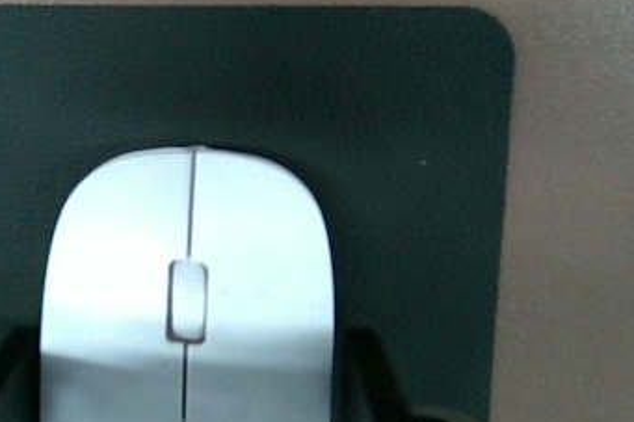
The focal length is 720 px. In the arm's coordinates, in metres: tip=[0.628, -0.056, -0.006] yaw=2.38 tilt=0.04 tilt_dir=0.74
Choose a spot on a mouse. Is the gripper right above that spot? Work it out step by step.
Mouse: pixel (188, 324)
Spot straight below the gripper: (193, 386)
Gap right in the image ≈ 0.001 m
Gap up in the image ≈ 0.024 m
Image right, in the arm's axes = (cos(yaw), sin(yaw)) = (cos(2.38), sin(2.38)) = (-0.724, 0.690)
Image up, in the arm's axes = (-sin(yaw), cos(yaw)) = (-0.690, -0.724)
Move = gap right × image right + gap up × image up = 0.001 × (-0.724, 0.690) + 0.024 × (-0.690, -0.724) = (-0.017, -0.017) m
Target = tip + move = (0.628, -0.056) + (-0.017, -0.017) = (0.611, -0.073) m
Distance to move = √((-0.017)² + (-0.017)²) = 0.024 m
Lined up (within 0.02 m)? 0.024 ≥ 0.02, so no
